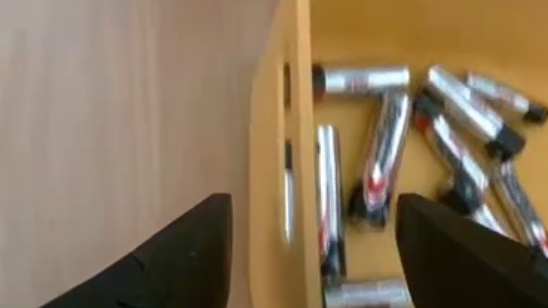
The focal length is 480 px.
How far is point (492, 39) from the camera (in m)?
0.198
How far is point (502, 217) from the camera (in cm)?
19.6
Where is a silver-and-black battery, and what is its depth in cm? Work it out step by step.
Pixel: (327, 139)
Edge pixels: (326, 125), (333, 281)
Apparent size = sqrt((333 - 326)**2 + (281 - 125)**2) = 156 px
Real size ~ 5.4 cm
Distance from the camera = focal length * real size / apparent size = 480 * 5.4 / 156 = 16.6 cm
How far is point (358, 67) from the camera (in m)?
0.187
